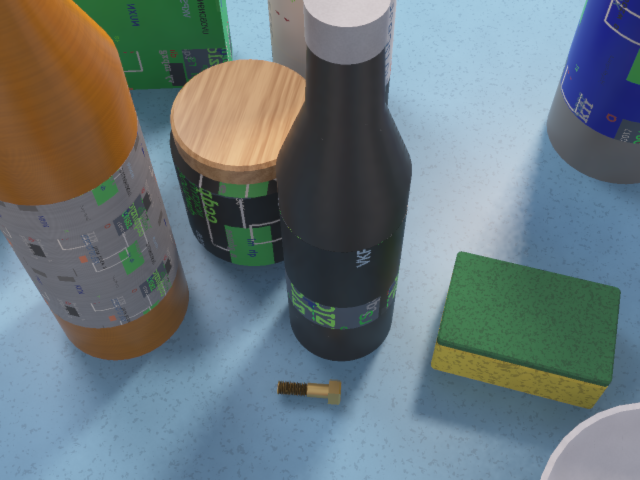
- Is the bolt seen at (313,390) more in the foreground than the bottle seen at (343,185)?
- No.
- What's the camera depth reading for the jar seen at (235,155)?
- Approximately 0.411 m.
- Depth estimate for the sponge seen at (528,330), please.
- Roughly 0.419 m from the viewpoint.
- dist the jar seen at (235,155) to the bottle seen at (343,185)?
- Just about 0.104 m.
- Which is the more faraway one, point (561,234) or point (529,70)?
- Point (529,70) lies farther out.
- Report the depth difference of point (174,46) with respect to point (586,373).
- I'd say 0.129 m.
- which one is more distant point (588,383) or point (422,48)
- I'd go with point (422,48).
